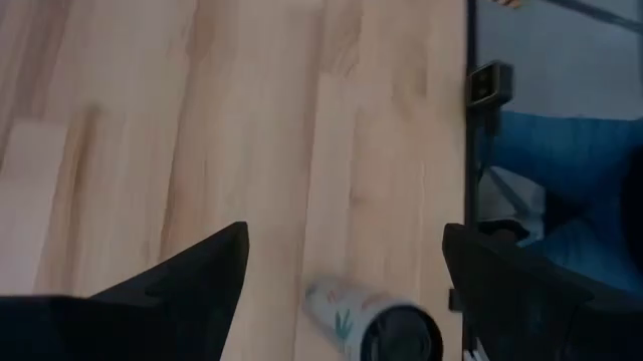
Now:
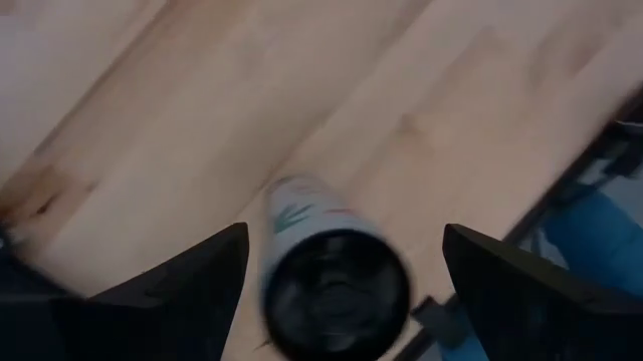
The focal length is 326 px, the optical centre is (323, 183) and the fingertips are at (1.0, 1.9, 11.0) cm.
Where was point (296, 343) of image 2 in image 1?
out of view
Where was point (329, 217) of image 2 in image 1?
[366, 312]
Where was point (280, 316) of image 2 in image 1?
out of view
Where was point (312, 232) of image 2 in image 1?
[364, 327]
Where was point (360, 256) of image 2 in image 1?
[396, 324]
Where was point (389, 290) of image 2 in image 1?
[429, 343]
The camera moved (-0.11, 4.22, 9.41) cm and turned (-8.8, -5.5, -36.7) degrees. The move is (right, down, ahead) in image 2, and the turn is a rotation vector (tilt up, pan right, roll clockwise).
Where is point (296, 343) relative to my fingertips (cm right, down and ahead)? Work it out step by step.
Match in image 1: out of view, so can't triangulate
Depth by eye ≈ 11.9 cm
Right of the camera = (x − centre x) × depth ÷ focal length = (296 − 323) × 11.9 ÷ 326 = -1.0 cm
Down from the camera = (y − centre y) × depth ÷ focal length = (343 − 183) × 11.9 ÷ 326 = 5.8 cm
From the fingertips = (right, down, depth) − fingertips = (-1.0, 5.8, 11.9) − (1.0, 1.9, 11.0) = (-2.0, 3.9, 0.9) cm
Is that point where the fingertips would close? no
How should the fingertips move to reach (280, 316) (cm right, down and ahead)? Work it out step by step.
Match in image 1: out of view, so can't triangulate
Depth by eye ≈ 11.8 cm
Right of the camera = (x − centre x) × depth ÷ focal length = (280 − 323) × 11.8 ÷ 326 = -1.6 cm
Down from the camera = (y − centre y) × depth ÷ focal length = (316 − 183) × 11.8 ÷ 326 = 4.8 cm
From the fingertips = (right, down, depth) − fingertips = (-1.6, 4.8, 11.8) − (1.0, 1.9, 11.0) = (-2.6, 2.9, 0.8) cm
Is that point where the fingertips would close? no
